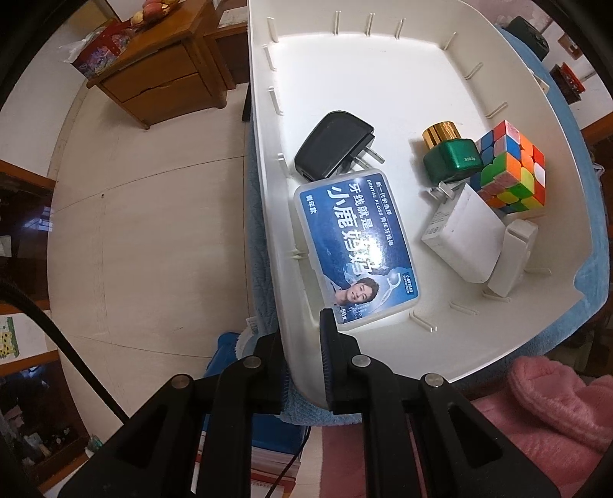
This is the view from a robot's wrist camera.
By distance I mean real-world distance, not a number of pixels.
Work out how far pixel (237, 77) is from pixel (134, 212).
81.7 cm
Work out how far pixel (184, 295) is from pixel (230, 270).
23.1 cm
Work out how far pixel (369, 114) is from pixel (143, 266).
104.4 cm
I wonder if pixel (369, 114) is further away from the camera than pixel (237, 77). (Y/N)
N
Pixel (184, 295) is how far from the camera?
85.7 cm
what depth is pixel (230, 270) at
87.1 cm
